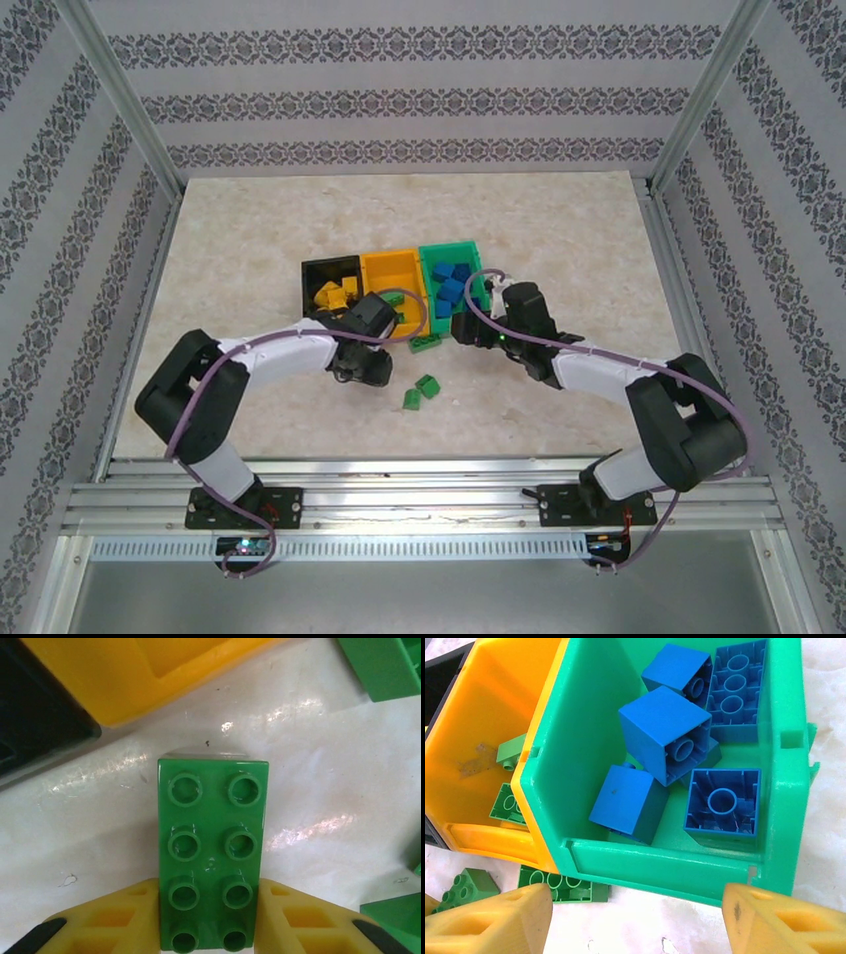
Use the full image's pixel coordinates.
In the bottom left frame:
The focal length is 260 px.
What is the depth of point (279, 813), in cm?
9.9
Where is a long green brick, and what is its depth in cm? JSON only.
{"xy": [212, 835], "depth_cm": 7.8}
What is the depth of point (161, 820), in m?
0.08
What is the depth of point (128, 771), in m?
0.09
